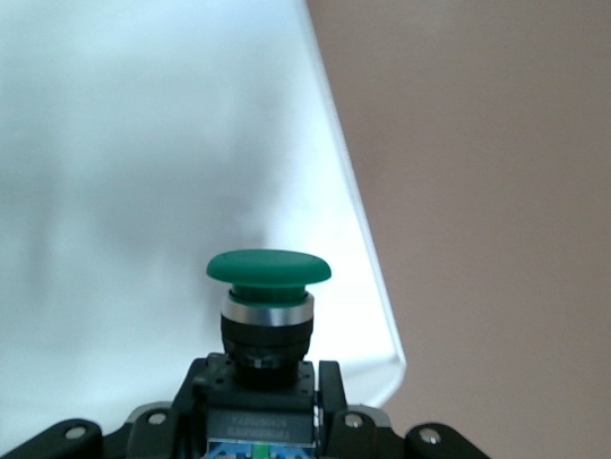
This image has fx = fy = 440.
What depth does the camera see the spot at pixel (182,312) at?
Roughly 9.0 inches.
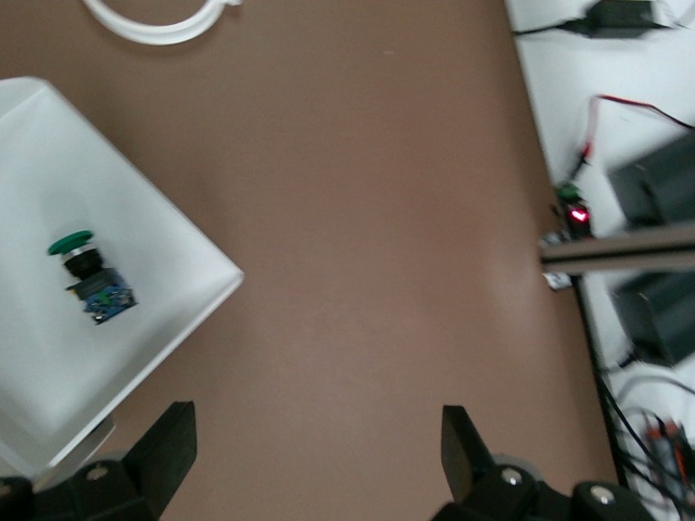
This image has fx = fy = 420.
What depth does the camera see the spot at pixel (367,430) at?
Roughly 20.2 inches.
